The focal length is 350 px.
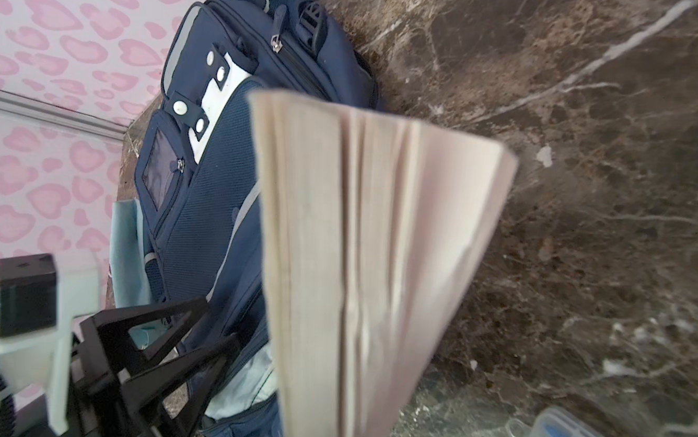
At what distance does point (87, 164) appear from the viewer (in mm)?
784

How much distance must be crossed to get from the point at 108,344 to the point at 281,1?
0.30 meters

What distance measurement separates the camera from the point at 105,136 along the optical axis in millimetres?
797

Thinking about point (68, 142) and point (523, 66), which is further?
point (68, 142)

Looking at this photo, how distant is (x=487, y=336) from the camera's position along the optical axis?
21.7cm

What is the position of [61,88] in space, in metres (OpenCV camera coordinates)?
(-0.594, -0.251, 0.669)

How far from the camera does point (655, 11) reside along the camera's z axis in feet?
0.58

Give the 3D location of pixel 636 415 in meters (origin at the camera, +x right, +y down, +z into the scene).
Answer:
(0.127, 0.080, 0.173)

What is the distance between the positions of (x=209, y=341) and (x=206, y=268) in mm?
65

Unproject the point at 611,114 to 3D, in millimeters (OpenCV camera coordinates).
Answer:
(135, -51, 186)

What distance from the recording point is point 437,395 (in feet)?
0.77

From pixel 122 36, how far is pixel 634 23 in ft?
2.27

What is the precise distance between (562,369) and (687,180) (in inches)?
3.97

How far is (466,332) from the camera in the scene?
0.23 metres

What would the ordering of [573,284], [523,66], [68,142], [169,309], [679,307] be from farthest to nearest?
[68,142] > [169,309] > [523,66] > [573,284] > [679,307]

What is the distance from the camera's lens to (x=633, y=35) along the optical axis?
0.18m

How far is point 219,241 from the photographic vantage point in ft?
1.10

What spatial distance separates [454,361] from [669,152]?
0.493 ft

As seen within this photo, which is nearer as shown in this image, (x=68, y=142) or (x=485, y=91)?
(x=485, y=91)

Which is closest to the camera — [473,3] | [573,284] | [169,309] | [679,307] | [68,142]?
[679,307]

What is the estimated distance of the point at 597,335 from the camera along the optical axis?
18.4 cm

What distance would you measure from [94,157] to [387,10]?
821mm

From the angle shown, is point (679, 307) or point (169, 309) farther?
point (169, 309)
